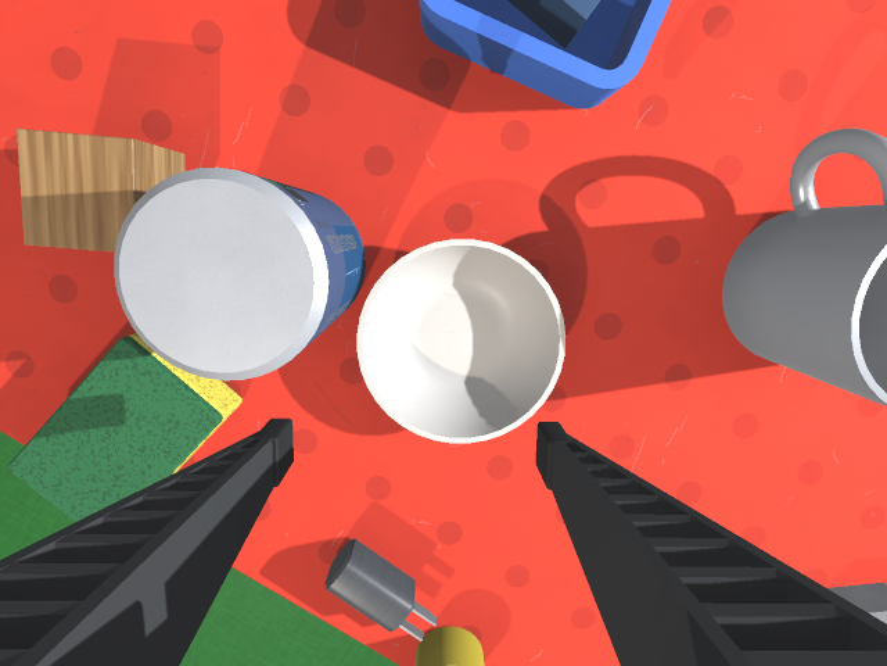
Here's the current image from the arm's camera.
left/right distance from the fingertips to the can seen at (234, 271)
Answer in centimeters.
Left 6.2 centimeters
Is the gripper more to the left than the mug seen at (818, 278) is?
Yes
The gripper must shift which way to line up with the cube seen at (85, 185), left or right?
Left
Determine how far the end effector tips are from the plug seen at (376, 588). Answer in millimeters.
177 millimeters
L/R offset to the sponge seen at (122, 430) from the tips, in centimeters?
Left 15.2 centimeters
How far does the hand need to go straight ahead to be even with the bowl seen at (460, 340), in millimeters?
136 millimeters
